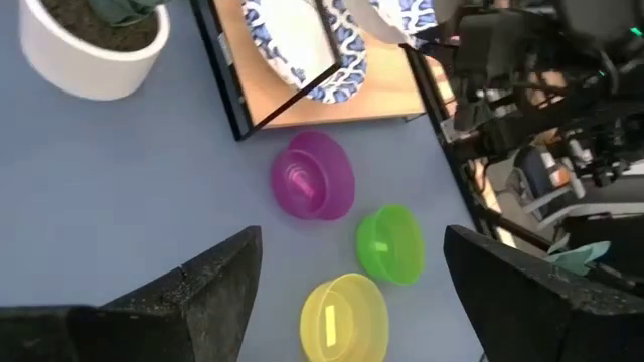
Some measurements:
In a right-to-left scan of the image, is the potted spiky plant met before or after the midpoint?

after

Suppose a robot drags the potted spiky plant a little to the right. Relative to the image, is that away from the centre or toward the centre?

toward the centre

